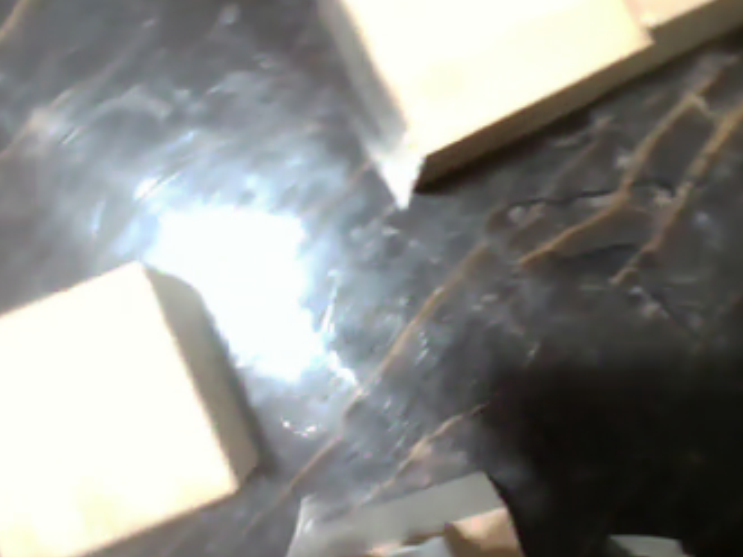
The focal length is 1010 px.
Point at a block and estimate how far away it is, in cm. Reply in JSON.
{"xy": [79, 389], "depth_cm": 23.8}
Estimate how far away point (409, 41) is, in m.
0.239
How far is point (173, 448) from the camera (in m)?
0.238
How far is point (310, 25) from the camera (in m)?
0.296
